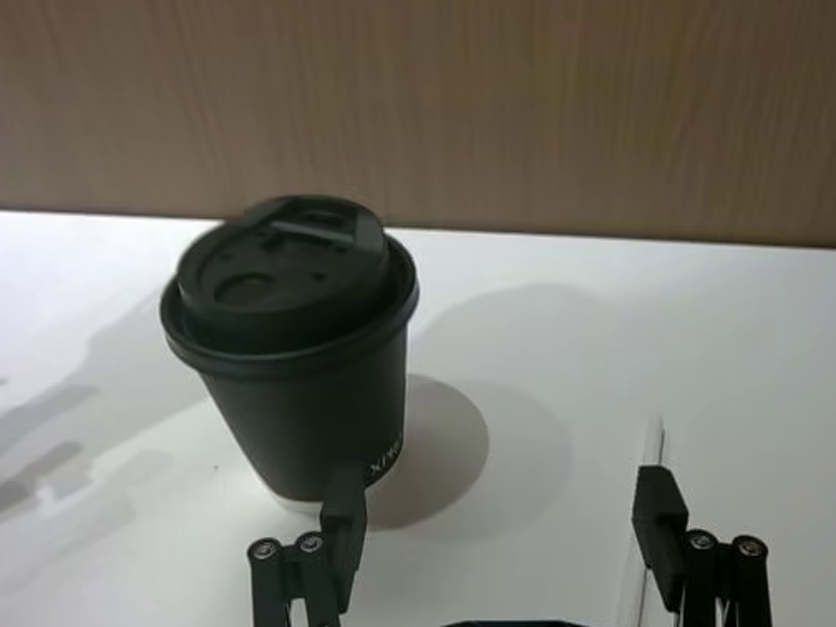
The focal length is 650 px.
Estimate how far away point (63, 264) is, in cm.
44.1
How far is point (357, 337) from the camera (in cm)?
21.1
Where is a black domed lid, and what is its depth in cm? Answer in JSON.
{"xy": [284, 277], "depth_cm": 21.8}
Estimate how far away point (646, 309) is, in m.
0.387
